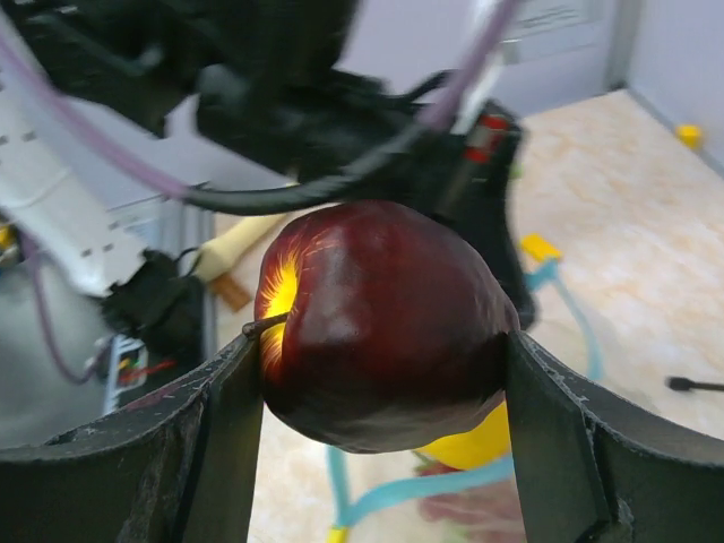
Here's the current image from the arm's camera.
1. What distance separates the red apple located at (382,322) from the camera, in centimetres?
Somewhere near 11.3cm.
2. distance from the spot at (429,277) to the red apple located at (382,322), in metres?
Close to 0.018m.
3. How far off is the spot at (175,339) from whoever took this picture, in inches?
Its depth is about 23.6in.
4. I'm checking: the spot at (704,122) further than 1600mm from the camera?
Nope.
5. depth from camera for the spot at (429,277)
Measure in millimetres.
About 120mm from the camera.
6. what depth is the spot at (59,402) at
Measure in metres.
Close to 0.614m.
